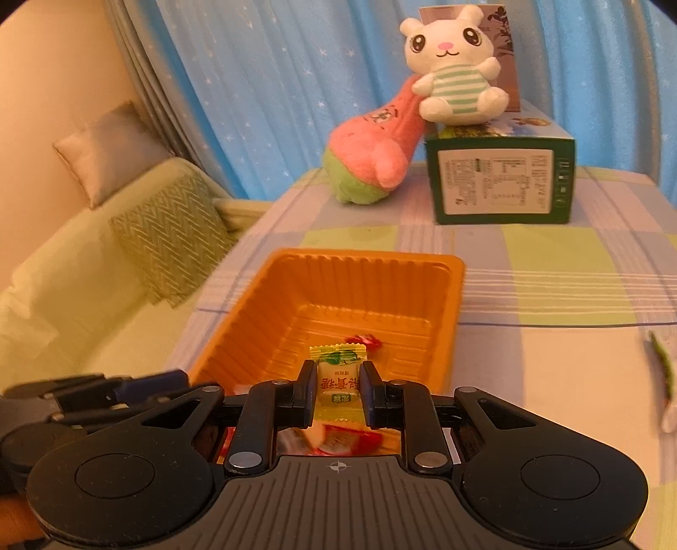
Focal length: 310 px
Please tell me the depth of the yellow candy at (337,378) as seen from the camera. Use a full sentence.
In camera coordinates, the yellow candy at (337,378) has a depth of 5.5 inches.
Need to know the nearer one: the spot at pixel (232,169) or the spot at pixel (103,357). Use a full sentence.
Of the spot at pixel (103,357) and the spot at pixel (232,169), the one nearer the lens is the spot at pixel (103,357).
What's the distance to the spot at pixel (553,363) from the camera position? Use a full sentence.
The spot at pixel (553,363) is at a depth of 9.5 inches.
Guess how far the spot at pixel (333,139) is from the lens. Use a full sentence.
The spot at pixel (333,139) sits 19.2 inches from the camera.
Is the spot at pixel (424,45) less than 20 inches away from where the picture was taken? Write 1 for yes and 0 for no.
1
